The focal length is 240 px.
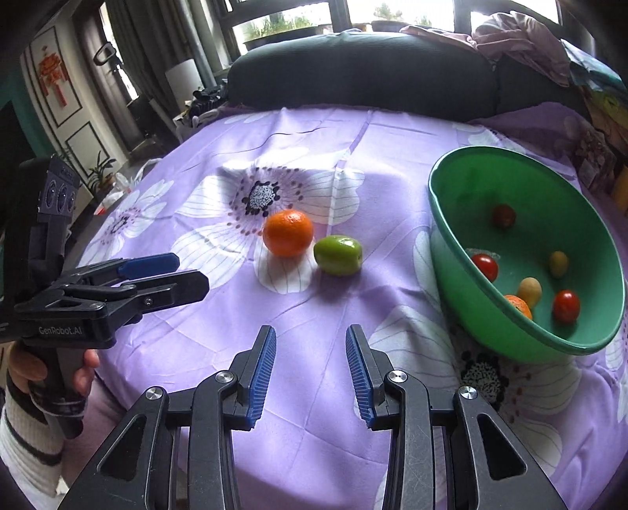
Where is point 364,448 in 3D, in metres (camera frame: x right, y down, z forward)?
(0.028, 0.095, 0.101)

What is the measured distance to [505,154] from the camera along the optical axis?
16.4cm

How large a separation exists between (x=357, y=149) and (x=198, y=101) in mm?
618

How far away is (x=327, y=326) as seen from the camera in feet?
0.57

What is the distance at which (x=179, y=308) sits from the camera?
7.98 inches

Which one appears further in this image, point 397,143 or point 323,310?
point 397,143

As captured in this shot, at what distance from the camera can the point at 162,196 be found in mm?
354

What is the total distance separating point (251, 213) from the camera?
10.55 inches

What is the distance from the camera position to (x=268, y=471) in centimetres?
10.0

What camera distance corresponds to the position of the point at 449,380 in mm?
109

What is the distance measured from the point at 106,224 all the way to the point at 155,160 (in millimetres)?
375

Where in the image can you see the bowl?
(550, 188)

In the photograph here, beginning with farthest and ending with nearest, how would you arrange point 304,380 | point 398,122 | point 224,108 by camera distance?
1. point 224,108
2. point 398,122
3. point 304,380

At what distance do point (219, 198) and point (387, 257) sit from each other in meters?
0.23

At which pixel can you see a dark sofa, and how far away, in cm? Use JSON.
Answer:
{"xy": [353, 71], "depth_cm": 42.0}

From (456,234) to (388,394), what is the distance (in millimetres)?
189

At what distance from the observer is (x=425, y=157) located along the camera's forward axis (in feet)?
0.95

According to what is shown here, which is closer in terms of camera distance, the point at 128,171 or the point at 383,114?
the point at 383,114

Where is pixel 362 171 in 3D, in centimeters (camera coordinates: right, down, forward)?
(5.4, -10.6, 24.4)
